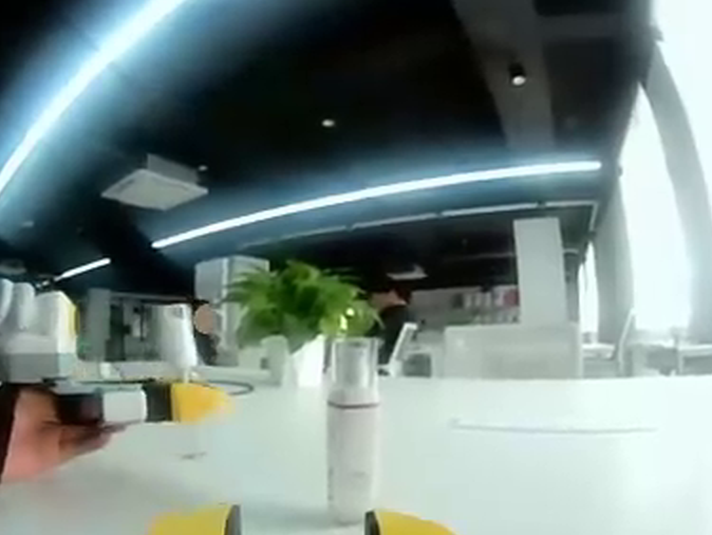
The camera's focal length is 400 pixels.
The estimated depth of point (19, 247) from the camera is 173.6 in.
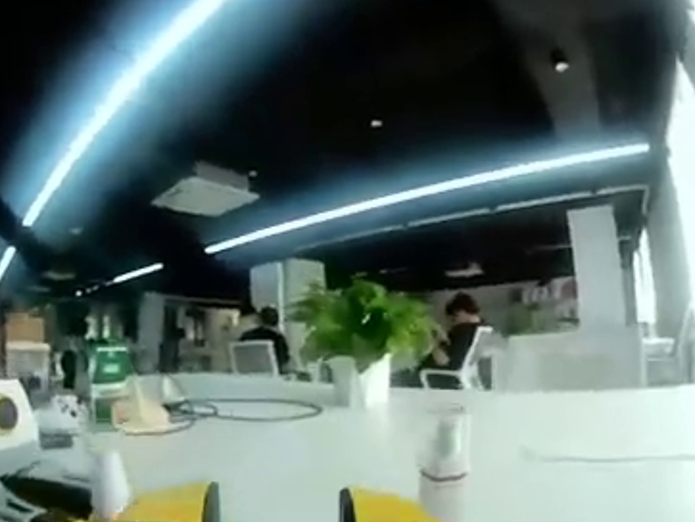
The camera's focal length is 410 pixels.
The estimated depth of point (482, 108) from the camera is 121.8 in.
